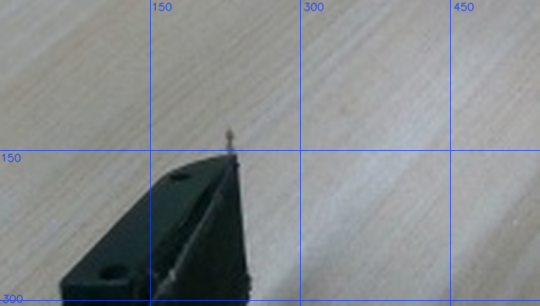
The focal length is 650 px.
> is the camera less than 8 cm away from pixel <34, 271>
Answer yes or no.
No
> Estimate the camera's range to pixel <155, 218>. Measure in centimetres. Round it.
8
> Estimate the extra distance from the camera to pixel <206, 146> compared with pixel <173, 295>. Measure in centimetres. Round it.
7
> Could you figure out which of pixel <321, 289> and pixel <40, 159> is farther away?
pixel <40, 159>
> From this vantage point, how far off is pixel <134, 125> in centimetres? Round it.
15
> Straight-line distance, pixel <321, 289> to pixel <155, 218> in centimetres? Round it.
5
